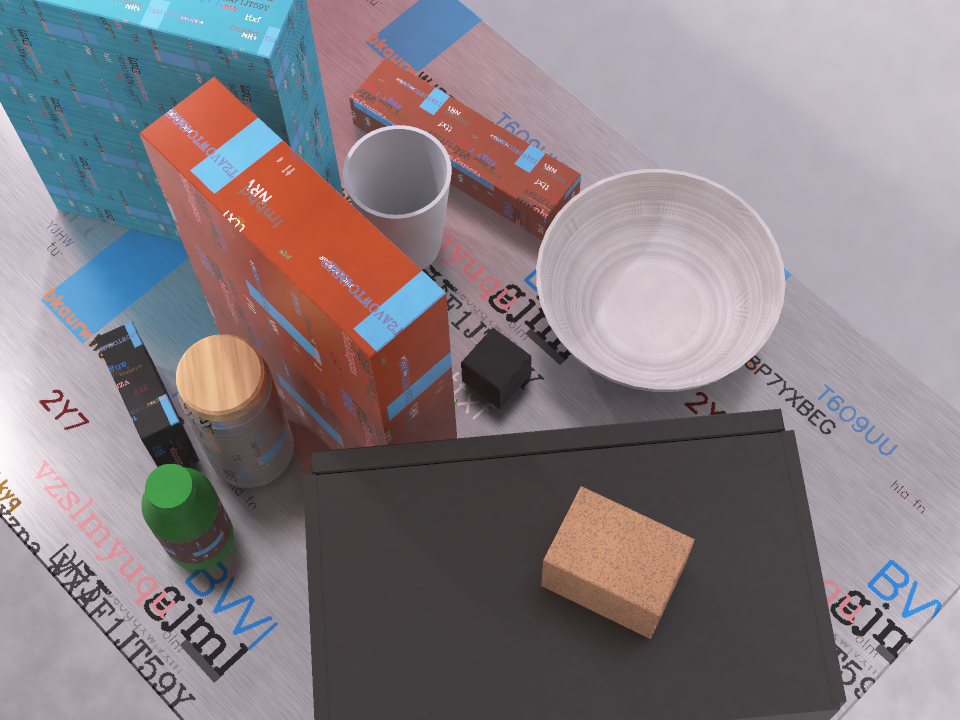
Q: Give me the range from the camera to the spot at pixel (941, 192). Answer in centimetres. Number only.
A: 141.7
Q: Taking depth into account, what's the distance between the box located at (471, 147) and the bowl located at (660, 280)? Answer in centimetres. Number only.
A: 17.4
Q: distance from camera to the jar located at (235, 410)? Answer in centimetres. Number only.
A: 94.1
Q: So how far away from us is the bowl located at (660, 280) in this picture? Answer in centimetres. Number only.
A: 112.2
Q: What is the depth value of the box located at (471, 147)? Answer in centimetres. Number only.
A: 113.3
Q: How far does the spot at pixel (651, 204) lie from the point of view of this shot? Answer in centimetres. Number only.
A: 111.8
